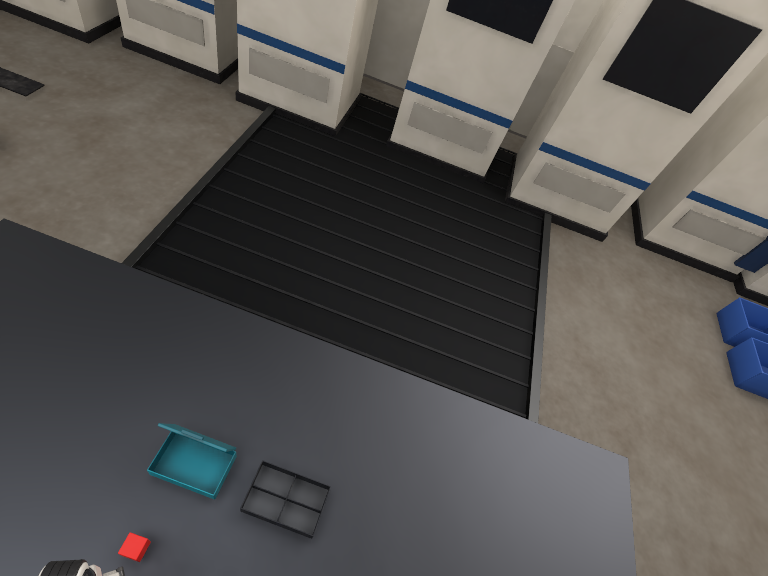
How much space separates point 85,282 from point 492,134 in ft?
9.642

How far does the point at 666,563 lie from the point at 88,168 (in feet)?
13.389

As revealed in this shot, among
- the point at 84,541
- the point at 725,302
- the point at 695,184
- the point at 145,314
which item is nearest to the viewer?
the point at 84,541

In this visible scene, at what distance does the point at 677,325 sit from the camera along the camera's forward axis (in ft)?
11.044

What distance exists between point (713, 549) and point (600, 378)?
1.019 m

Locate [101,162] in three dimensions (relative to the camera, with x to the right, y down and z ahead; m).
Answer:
(-1.891, -0.840, 3.003)

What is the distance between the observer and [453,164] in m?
3.786

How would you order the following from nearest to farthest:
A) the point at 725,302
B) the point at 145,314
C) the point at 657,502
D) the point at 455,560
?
the point at 455,560 < the point at 145,314 < the point at 657,502 < the point at 725,302

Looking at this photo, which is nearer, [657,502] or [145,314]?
[145,314]

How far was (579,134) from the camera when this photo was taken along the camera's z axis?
10.430 ft

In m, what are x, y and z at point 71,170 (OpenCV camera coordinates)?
(-2.022, -0.760, 2.903)

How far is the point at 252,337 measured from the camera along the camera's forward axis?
161.7 centimetres

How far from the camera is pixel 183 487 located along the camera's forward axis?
4.208 ft

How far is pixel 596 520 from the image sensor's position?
1511 mm

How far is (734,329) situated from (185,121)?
4.411 m

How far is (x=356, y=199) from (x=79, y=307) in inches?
82.48

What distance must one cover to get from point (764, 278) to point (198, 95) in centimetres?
481.8

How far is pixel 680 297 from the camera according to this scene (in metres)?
3.569

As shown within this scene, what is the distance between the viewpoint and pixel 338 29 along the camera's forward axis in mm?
3113

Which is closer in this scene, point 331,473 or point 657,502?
point 331,473

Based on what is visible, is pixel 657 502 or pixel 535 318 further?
pixel 535 318

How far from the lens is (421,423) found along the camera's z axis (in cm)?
157.2

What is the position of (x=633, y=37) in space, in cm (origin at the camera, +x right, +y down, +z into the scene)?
(147.9, -148.5, 265.9)
